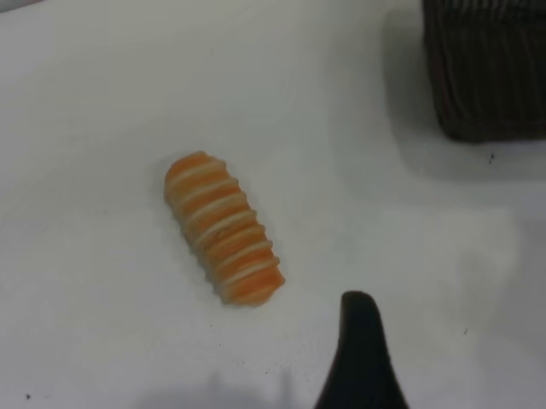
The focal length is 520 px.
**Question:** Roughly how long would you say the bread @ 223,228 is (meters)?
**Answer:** around 0.147 meters

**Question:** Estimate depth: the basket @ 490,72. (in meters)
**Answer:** around 0.558 meters

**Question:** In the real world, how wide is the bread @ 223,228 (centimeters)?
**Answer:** around 6.5 centimeters

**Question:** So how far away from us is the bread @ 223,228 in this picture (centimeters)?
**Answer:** around 43.9 centimeters

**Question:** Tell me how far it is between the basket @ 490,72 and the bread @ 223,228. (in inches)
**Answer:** around 13.3 inches

